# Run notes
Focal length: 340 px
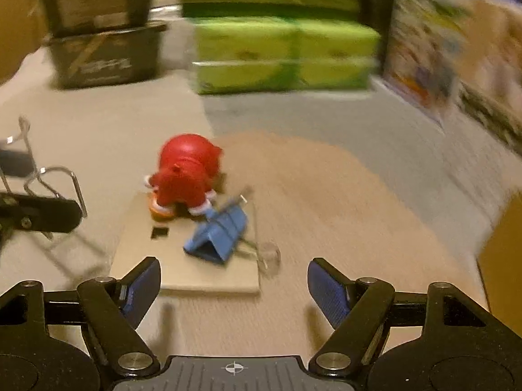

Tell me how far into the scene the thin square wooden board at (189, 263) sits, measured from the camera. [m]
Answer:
0.19 m.
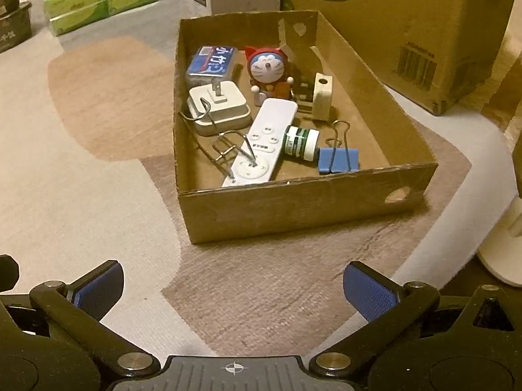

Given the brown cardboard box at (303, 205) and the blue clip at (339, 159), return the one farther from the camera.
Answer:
The blue clip.
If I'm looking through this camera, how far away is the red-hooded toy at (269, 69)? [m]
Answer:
0.36 m.
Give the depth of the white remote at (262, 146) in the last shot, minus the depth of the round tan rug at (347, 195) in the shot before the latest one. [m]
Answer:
0.07 m.
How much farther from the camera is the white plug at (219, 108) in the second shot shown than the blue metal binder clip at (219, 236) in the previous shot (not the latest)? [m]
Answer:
0.16 m.
